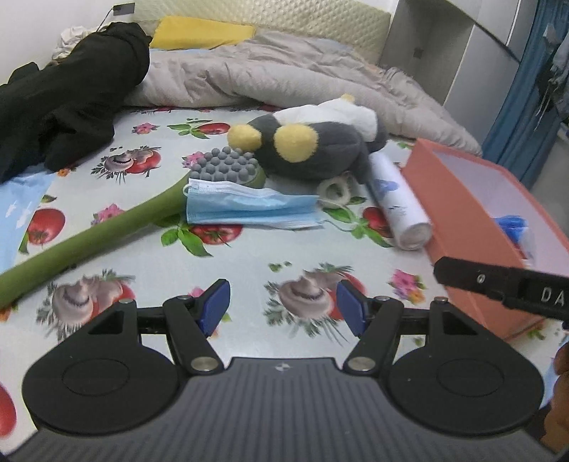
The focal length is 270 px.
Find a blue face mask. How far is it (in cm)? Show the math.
Position in the image: (248, 210)
Edge pixels: (253, 226), (255, 188)
Size in the image = sqrt((255 - 253)^2 + (226 - 188)^2) = 38 px
True size: about 4.7 cm
Distance = focal length * true size / size in the image = 270 * 4.7 / 38 = 33.4 cm
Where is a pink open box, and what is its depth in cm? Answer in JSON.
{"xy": [462, 220], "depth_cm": 30.3}
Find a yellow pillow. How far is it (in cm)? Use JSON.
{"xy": [199, 32], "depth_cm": 125.2}
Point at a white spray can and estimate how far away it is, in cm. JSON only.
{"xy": [398, 202], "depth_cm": 36.9}
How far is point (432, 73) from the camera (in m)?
1.651
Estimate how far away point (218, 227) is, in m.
0.327
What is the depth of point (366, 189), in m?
0.461
